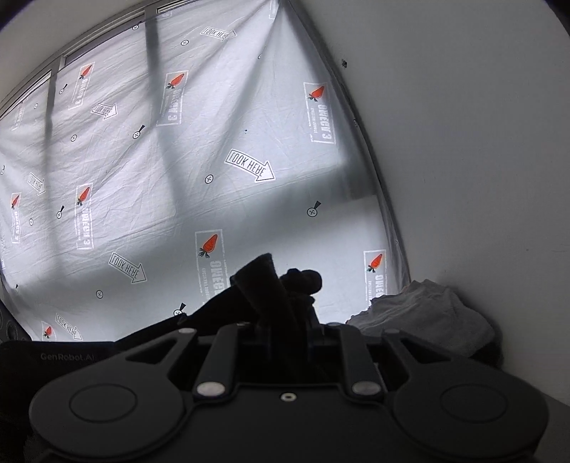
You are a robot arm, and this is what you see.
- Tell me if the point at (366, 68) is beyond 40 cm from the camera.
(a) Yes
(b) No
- a
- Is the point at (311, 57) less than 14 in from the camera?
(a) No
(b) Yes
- a
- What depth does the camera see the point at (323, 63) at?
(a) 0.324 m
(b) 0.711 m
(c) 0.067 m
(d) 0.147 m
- b
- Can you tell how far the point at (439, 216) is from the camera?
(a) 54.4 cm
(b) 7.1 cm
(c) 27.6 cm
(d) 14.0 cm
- a
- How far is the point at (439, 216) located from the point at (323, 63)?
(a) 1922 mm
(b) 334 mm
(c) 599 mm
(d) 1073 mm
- c
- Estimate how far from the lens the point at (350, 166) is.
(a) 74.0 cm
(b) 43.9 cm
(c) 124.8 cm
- a
